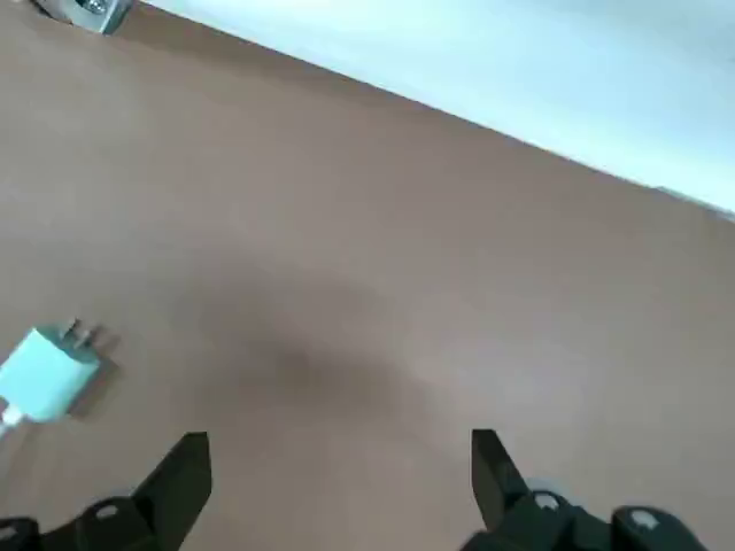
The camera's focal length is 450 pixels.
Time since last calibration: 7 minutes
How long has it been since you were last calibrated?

7 minutes

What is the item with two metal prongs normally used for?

Charging or powering electronic devices

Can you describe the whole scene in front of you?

I'm looking at a plain brownish surface, with my two dark gripper fingers showing along the bottom edge. A light-coloured power adapter with metal prongs and a cable lies at the left, and a large whitish object with a straight edge fills the upper right. Part of a metallic-looking item also shows at the top left corner.

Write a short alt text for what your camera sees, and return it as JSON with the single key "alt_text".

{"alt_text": "A robot gripper's two black fingers above a brown surface, with a pale plug-in adapter at the left and a large white shape along the top right"}

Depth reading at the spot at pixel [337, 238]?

The camera is 12.0 inches from the spot at pixel [337, 238].

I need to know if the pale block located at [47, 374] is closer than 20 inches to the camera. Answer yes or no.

Yes.

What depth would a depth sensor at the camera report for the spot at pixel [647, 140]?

Approximately 12.5 inches.

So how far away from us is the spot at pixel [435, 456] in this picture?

About 11.2 inches from the camera.

